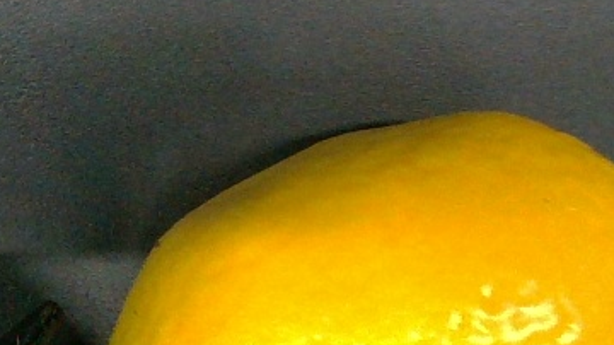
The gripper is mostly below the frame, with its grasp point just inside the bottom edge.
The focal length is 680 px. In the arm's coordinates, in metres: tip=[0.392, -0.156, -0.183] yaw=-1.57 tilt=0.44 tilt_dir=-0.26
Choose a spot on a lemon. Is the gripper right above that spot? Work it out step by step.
Lemon: pixel (374, 342)
Going straight down, the gripper lands at: (342, 331)
Gap right in the picture ≈ -0.003 m
Gap up in the picture ≈ 0.008 m
Picture right, in the arm's axes = (cos(yaw), sin(yaw)) = (cos(-1.57), sin(-1.57)) = (0.001, -1.000)
Picture up, in the arm's axes = (-sin(yaw), cos(yaw)) = (1.000, 0.001)
Move = gap right × picture right + gap up × picture up = -0.003 × (0.001, -1.000) + 0.008 × (1.000, 0.001) = (0.008, 0.003) m
Goal = tip + move = (0.392, -0.156) + (0.008, 0.003) = (0.400, -0.153) m
Distance to move = √(0.008² + 0.003²) = 0.009 m
Lined up (within 0.02 m)? 0.009 < 0.02, so yes
